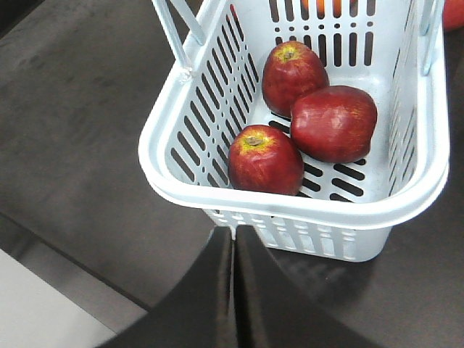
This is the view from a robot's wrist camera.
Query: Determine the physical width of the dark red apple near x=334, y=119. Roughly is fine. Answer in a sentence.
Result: The dark red apple near x=334, y=119 has a width of 7 centimeters.
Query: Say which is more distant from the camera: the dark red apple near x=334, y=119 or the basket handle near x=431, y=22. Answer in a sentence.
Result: As for the dark red apple near x=334, y=119 and the basket handle near x=431, y=22, the farther away is the dark red apple.
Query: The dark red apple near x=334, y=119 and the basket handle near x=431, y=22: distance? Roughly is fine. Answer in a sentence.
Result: distance from the dark red apple near x=334, y=119 to the basket handle near x=431, y=22 is roughly 10 centimeters
